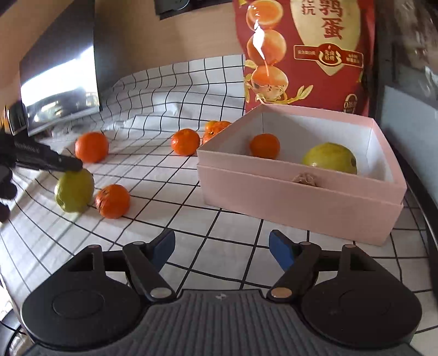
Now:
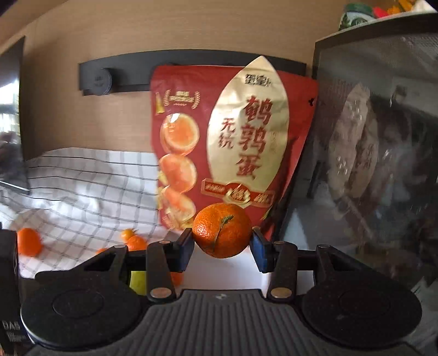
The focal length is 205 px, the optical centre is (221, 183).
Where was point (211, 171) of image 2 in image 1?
[300, 36]
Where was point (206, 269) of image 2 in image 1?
[304, 149]
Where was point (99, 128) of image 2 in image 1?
[179, 42]
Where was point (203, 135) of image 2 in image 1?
[287, 7]
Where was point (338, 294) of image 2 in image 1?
on the gripper
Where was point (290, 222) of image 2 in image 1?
[384, 100]
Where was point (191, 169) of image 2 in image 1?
[280, 40]
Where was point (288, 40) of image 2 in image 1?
out of view
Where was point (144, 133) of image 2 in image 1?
[226, 38]
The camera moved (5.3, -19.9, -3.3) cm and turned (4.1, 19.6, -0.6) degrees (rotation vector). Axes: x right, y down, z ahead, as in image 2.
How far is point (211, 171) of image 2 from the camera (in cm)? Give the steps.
Match in image 1: (300, 36)
Lens distortion: too large to triangulate
Estimated depth ≈ 32.8 cm
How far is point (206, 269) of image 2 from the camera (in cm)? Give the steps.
Match in image 1: (304, 149)
Lens distortion: too large to triangulate
Estimated depth ≈ 37.2 cm
